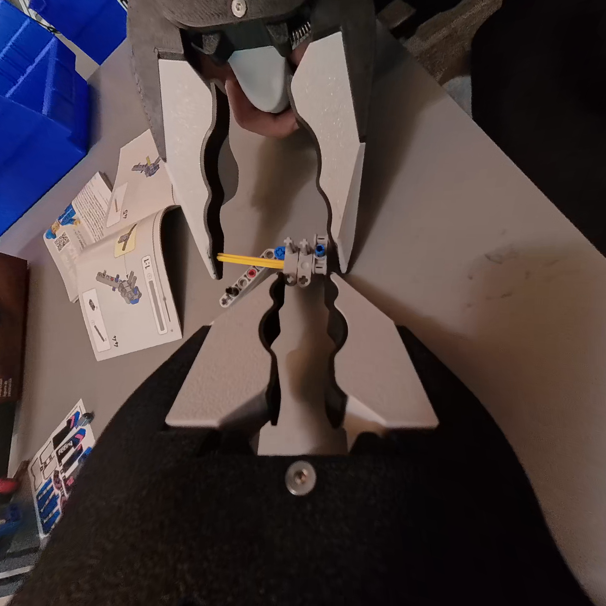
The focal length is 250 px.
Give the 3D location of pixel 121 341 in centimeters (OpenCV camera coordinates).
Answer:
(-15.5, 3.3, 21.6)

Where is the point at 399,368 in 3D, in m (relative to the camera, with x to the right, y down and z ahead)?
(0.030, 0.020, 0.079)

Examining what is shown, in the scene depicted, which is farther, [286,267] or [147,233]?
[147,233]

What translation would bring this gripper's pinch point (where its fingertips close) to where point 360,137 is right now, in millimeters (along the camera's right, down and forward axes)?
(26, -61, -37)

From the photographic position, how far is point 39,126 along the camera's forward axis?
0.998 feet

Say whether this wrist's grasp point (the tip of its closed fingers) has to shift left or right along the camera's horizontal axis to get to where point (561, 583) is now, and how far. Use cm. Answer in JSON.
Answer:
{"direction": "right", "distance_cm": 4.2}

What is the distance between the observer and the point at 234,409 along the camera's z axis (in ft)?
0.218

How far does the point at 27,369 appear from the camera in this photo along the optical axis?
0.274 m

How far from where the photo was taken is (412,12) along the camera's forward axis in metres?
0.192

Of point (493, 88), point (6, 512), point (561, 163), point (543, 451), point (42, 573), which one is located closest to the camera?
point (42, 573)

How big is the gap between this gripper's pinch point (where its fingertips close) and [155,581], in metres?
0.129

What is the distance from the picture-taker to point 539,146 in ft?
0.432

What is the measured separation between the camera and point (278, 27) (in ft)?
0.338

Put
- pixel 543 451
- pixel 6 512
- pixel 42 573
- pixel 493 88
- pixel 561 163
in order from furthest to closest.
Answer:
pixel 6 512 → pixel 493 88 → pixel 561 163 → pixel 543 451 → pixel 42 573

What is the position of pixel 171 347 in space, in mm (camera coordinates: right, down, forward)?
(-102, 34, 197)

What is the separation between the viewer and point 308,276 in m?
0.138

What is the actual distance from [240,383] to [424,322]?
9.8cm

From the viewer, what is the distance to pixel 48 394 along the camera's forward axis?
9.72 inches

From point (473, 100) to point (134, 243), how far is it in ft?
0.870

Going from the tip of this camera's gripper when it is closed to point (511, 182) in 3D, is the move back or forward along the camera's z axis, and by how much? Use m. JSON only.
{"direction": "back", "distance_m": 0.025}

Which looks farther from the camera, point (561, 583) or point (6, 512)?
point (6, 512)

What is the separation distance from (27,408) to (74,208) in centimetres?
22.4

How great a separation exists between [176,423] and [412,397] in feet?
0.204

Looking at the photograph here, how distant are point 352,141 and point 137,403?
13.0 cm

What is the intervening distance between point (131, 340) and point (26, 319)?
0.683 feet

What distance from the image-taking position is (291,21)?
0.108 m

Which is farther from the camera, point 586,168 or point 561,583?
point 586,168
